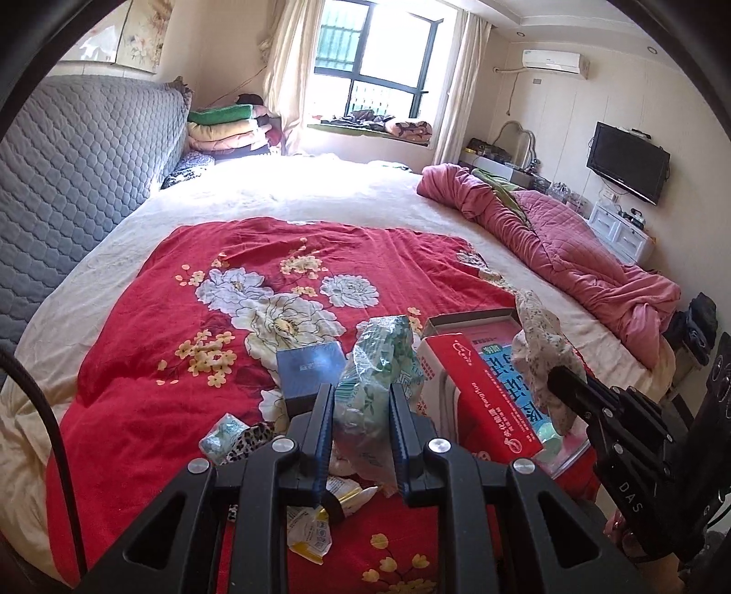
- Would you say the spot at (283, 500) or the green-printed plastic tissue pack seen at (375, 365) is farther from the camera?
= green-printed plastic tissue pack seen at (375, 365)
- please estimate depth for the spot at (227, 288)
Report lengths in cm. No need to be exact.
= 46
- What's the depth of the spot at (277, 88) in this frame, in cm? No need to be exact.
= 179
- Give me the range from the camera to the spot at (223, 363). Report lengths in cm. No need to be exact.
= 33
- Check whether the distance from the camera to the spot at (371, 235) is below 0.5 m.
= No
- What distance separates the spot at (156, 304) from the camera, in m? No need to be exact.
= 0.37
